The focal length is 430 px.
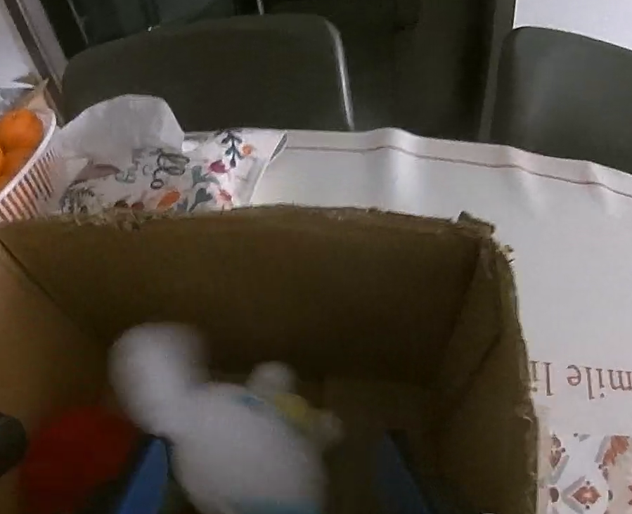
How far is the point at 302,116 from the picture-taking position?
0.452 meters

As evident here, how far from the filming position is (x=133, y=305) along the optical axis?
21.7 cm

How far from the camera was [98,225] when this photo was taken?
0.552ft

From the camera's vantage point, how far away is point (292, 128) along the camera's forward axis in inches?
18.16

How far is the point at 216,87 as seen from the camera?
45.3 cm

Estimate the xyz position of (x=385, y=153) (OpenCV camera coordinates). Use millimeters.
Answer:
(70, -104, 421)

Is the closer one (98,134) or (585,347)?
(585,347)

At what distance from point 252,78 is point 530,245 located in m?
0.324

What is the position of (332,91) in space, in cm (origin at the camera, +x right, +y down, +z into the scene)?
(2.1, -17.5, 43.6)

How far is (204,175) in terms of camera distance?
33.1 centimetres

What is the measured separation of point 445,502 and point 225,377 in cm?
21.1

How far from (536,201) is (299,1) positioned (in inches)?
112.11

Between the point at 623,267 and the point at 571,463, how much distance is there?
192mm

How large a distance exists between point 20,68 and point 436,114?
5.175 ft

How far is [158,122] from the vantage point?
1.055ft

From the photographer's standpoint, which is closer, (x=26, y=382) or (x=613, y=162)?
(x=26, y=382)

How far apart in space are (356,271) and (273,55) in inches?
13.50

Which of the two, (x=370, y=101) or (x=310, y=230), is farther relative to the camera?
(x=370, y=101)

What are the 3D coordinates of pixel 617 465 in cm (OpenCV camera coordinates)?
(21.1, 12.7, 21.6)

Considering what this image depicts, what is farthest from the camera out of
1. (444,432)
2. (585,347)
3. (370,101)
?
(370,101)

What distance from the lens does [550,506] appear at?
0.207 m

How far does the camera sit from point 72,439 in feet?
0.622

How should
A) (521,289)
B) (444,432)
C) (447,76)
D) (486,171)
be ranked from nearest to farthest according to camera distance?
(444,432) → (521,289) → (486,171) → (447,76)
